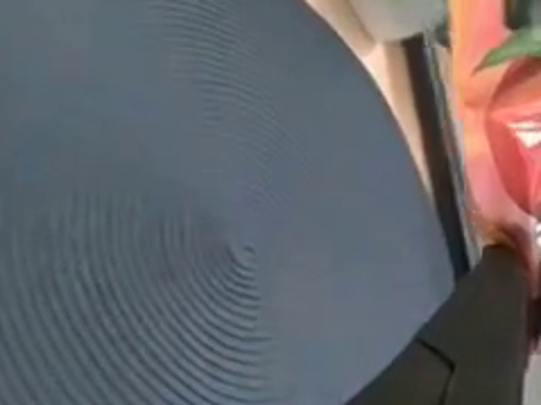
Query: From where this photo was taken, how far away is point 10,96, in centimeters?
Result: 32.3
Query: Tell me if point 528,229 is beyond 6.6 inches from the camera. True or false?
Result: False.
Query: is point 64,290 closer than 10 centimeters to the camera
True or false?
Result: False.
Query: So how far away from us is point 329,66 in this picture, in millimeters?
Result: 504
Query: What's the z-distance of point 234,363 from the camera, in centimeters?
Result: 35.8
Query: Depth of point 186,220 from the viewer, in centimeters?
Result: 36.7
